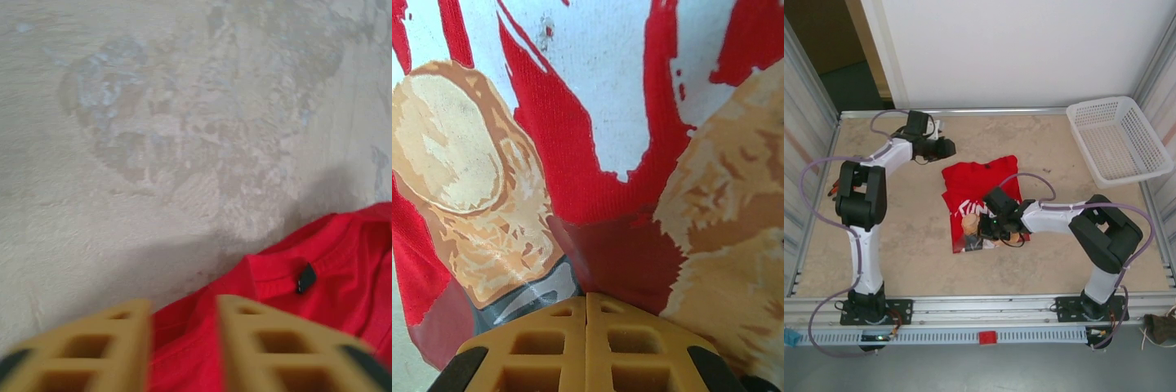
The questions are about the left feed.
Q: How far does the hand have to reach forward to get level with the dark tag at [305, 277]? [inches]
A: 3.3 in
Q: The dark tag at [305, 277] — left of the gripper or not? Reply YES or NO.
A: NO
